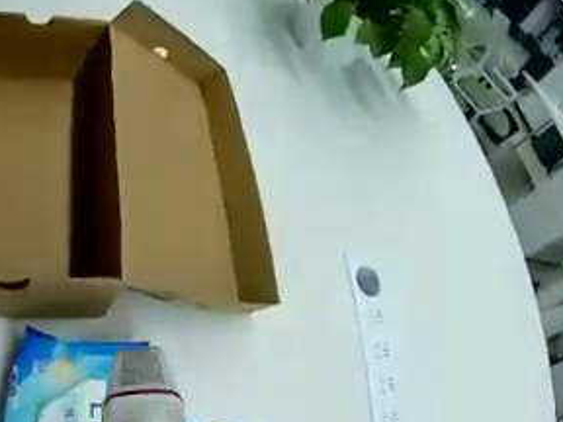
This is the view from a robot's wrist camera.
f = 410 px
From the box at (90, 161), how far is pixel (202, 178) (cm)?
11.1 centimeters.

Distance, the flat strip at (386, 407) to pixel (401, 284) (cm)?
16.8 centimeters.

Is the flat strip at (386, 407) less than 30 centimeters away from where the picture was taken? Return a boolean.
False

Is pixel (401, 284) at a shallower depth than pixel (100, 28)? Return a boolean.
False

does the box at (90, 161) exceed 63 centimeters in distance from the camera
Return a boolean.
False

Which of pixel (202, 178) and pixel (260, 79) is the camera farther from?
Pixel (260, 79).

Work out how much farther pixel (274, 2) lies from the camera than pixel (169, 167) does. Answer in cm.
43.6 centimeters.

